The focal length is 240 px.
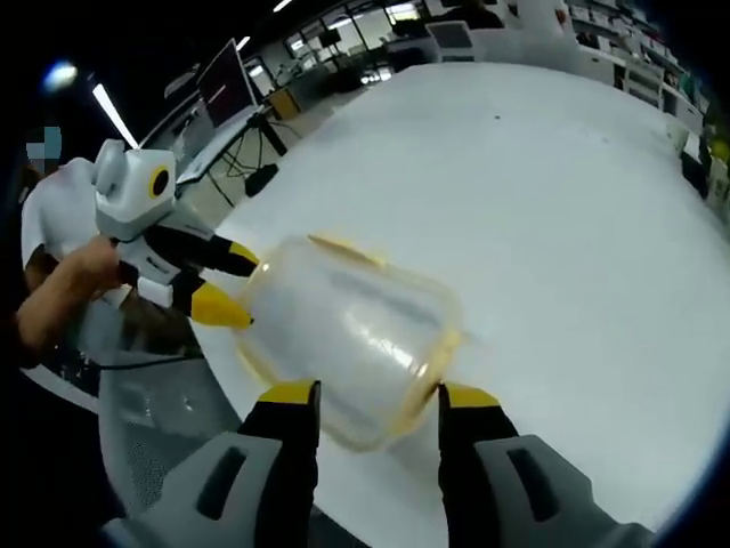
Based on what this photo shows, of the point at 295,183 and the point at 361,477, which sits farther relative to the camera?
the point at 295,183

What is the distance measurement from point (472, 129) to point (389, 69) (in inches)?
172.62

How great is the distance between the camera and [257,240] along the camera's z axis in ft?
1.212

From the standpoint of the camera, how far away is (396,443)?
15.5 centimetres

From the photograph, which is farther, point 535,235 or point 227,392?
point 227,392

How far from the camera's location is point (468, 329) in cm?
18.1

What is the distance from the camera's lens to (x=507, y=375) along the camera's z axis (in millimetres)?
151

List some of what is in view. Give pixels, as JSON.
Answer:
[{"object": "container", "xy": [342, 331]}]

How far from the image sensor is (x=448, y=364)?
0.577 ft

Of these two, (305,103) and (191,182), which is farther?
(305,103)

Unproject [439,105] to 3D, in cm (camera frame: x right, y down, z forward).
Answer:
(13.9, -36.7, 40.8)

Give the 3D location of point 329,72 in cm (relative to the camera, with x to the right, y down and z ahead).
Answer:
(-87.6, -396.0, 336.6)

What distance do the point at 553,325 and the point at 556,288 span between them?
34mm

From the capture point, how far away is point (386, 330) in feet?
0.611

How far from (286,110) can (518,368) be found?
506.2cm

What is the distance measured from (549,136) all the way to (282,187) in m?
0.495

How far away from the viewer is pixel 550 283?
16.9cm

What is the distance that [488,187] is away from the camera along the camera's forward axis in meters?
0.246
